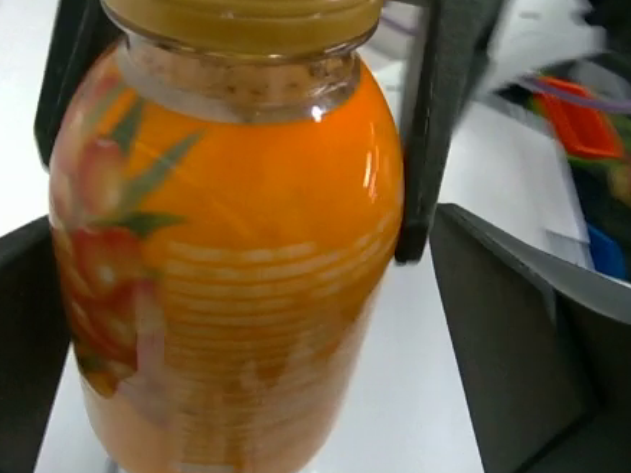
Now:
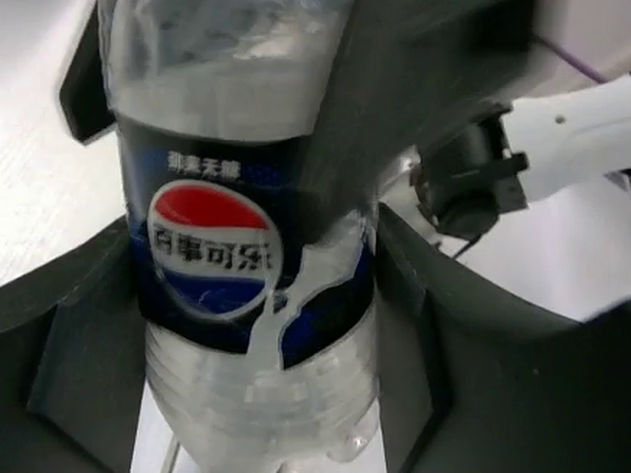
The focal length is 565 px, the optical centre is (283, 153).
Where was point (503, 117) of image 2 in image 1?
hidden
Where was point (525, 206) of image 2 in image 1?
hidden
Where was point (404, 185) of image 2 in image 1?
hidden
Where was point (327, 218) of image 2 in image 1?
moved
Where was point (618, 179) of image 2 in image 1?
[506, 109]
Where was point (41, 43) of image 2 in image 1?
out of view
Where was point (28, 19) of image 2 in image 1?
out of view
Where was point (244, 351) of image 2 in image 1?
moved
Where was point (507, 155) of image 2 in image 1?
hidden
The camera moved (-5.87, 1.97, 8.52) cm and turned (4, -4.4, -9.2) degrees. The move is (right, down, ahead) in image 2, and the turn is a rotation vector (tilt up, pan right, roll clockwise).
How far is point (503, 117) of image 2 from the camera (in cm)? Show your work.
Match in image 1: hidden, so can't triangulate
Estimated depth ≈ 40.3 cm
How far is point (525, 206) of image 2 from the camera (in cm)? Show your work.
Match in image 1: hidden, so can't triangulate
Estimated depth ≈ 40.9 cm
